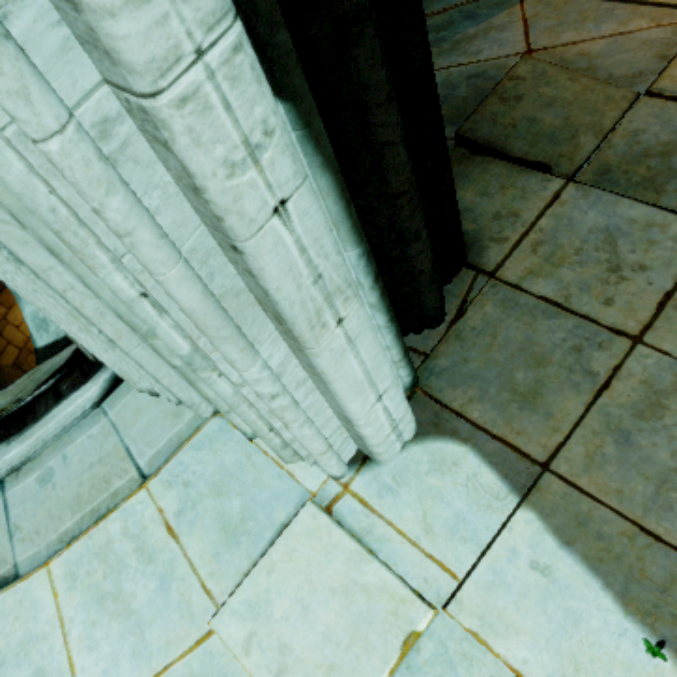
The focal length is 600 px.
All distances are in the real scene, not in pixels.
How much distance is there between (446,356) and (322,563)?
4.19ft

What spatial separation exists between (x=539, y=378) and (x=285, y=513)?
1482 millimetres

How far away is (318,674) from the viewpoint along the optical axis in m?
2.74

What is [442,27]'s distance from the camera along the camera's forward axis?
4881mm

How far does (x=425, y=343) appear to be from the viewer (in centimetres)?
350

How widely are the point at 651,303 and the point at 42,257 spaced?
292cm

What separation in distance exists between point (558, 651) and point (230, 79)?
2.52 m

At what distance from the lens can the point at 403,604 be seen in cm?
280

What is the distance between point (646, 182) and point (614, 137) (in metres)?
0.41

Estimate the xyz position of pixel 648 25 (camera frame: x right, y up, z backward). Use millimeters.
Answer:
(2036, 2122, -4263)

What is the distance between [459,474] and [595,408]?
2.32 feet

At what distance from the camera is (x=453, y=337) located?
11.4 feet

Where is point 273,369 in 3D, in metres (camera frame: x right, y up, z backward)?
(-0.27, -0.12, -2.34)

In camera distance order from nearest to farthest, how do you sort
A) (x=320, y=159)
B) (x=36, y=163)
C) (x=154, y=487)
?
(x=36, y=163), (x=320, y=159), (x=154, y=487)

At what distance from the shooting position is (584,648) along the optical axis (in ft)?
8.59

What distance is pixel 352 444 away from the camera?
3.21m

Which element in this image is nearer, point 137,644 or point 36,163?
point 36,163

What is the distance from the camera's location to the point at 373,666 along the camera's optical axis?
271 centimetres

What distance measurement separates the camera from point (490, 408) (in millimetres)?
3213

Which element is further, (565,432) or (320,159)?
(565,432)

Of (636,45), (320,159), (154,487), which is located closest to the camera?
(320,159)

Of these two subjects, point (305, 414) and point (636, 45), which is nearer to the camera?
point (305, 414)

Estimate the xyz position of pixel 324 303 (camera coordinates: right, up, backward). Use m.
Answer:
(-0.06, 0.12, -2.04)
